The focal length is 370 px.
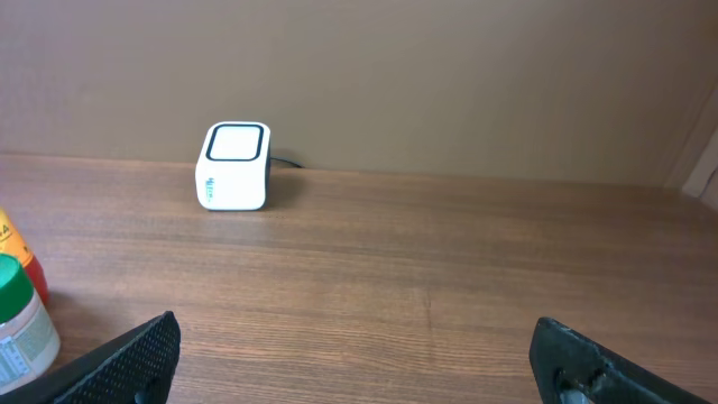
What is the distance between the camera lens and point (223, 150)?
1.627ft

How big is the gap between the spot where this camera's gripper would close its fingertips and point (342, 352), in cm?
22.2

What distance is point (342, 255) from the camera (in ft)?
1.370

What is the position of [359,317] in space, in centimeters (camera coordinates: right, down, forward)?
(0.4, 10.7, 33.4)

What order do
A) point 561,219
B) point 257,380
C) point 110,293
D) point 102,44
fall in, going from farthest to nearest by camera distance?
point 102,44
point 561,219
point 110,293
point 257,380

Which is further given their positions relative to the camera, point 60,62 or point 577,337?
point 60,62

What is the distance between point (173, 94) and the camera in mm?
585

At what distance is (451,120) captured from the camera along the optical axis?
59.0 centimetres

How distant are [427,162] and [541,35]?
249 mm

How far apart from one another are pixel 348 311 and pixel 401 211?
0.675ft

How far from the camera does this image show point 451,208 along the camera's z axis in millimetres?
529

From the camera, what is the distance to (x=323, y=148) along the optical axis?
24.47 inches

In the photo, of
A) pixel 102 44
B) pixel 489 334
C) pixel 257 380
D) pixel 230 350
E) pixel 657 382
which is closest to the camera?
pixel 657 382

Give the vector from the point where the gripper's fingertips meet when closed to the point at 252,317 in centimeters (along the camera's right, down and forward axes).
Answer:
(-9.3, 7.0, 23.4)

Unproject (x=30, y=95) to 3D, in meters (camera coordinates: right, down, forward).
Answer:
(-0.533, -0.172, 0.592)

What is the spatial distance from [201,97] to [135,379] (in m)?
0.584

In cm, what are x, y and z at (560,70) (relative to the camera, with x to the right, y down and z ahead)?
(31.0, -19.8, 54.7)

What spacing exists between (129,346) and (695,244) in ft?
2.089

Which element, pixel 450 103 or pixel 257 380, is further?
pixel 450 103

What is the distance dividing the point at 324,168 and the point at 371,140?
97 millimetres

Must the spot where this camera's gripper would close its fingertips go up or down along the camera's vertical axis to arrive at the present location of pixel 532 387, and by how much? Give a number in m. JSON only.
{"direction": "down", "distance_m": 0.109}

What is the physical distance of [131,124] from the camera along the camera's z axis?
0.610 meters

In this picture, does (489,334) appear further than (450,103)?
No

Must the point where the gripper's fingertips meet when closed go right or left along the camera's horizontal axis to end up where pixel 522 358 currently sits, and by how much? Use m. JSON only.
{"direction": "right", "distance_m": 0.139}

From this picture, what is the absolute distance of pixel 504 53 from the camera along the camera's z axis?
53.9 centimetres

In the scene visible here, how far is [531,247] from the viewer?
0.447 m

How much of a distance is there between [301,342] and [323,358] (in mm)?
25
